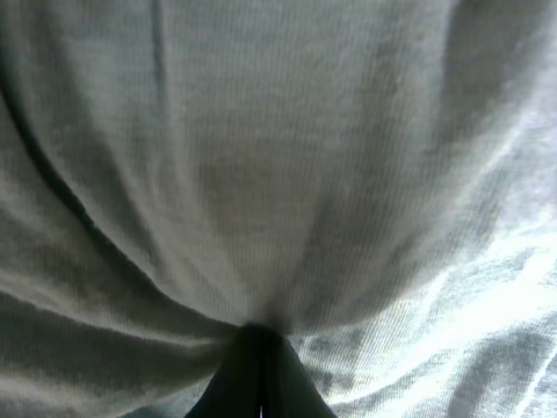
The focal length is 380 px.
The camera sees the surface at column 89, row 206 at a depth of 3.2 in.
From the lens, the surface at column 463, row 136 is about 2.9 in away.
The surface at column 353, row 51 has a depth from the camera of 2.7 in.
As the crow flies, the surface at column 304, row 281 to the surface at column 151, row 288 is 1.5 in.
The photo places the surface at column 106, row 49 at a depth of 2.8 in.
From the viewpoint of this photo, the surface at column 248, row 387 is 2.5 in away.
